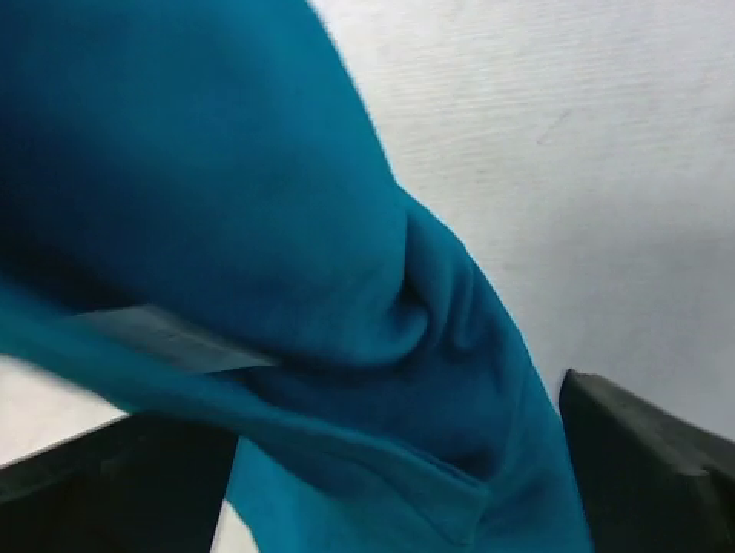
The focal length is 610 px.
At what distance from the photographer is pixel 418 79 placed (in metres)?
0.358

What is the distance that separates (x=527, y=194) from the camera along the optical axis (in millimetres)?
312

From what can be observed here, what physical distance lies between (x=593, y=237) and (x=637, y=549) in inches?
8.51

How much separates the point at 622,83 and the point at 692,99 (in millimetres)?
35

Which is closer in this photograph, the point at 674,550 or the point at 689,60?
the point at 674,550

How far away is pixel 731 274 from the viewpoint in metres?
0.259

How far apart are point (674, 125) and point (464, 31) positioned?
13.2 centimetres

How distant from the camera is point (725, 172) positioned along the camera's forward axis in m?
0.268

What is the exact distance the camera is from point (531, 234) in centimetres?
30.7

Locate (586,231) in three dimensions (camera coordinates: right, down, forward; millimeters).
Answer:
(109, -22, 294)

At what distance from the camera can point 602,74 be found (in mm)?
305

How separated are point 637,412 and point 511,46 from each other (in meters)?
0.274

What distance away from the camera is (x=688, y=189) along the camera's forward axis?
0.274 m

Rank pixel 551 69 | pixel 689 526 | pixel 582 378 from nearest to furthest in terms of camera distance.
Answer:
pixel 689 526 → pixel 582 378 → pixel 551 69

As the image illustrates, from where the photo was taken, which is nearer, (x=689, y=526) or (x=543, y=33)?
(x=689, y=526)

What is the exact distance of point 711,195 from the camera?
269 millimetres

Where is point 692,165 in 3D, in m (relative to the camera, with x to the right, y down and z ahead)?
(0.152, -0.052, 0.275)

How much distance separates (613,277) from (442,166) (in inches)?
4.43

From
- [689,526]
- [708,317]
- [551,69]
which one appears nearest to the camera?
[689,526]

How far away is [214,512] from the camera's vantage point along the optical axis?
125mm

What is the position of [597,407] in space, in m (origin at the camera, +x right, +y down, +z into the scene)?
(0.046, 0.026, 0.118)

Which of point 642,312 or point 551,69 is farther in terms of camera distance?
point 551,69

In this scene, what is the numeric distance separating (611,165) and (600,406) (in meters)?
0.209
